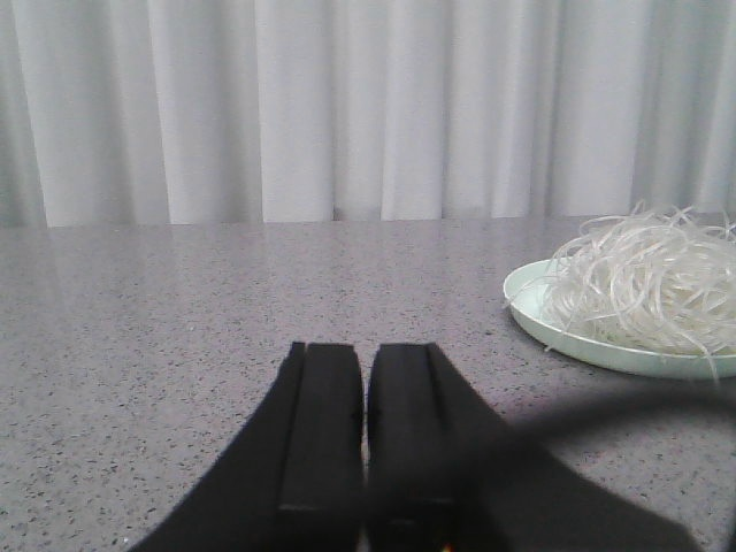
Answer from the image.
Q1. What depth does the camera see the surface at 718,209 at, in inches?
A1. 29.4 inches or so.

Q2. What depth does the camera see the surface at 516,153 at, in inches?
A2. 28.2 inches or so.

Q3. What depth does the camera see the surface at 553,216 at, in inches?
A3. 29.1 inches or so.

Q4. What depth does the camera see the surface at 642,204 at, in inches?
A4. 30.0 inches or so.

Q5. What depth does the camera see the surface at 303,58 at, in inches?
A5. 27.0 inches or so.

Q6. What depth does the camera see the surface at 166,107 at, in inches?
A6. 27.2 inches or so.

